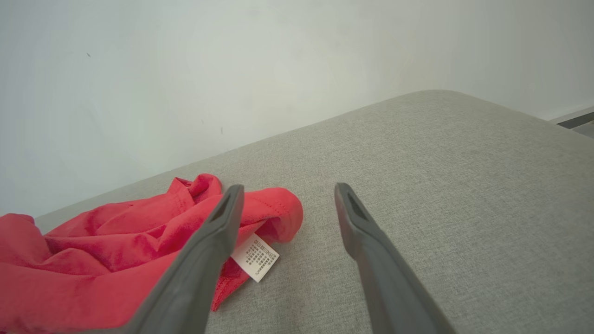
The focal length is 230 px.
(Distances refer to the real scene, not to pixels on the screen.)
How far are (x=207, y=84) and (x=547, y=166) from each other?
0.569 m

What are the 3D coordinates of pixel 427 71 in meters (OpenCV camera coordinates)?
(0.306, -0.273, 0.529)

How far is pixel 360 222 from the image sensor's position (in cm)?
8.3

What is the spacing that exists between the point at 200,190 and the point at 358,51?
0.451 m

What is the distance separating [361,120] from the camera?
0.361m

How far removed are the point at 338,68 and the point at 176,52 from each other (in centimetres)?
35.2

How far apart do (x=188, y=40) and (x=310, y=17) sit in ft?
0.843

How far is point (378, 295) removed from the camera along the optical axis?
0.203 feet

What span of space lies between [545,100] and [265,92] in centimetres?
76.2

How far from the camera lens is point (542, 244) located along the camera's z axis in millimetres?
139

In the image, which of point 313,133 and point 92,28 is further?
point 92,28

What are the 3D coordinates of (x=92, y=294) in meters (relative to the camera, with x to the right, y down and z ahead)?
(-0.160, 0.085, 0.165)

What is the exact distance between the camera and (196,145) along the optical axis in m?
0.573

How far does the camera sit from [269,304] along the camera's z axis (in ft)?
0.525

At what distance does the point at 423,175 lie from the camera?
0.217 meters

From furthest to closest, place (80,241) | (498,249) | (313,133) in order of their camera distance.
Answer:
1. (313,133)
2. (80,241)
3. (498,249)

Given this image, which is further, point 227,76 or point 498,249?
point 227,76

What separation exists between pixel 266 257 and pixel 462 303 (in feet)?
0.433

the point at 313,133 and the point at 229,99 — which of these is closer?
the point at 313,133

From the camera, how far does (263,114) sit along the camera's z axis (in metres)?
0.549

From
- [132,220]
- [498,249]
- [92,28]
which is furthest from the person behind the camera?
[92,28]

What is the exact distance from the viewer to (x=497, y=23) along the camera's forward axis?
48.4 centimetres

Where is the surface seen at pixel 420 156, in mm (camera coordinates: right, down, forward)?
(131, -32, 242)
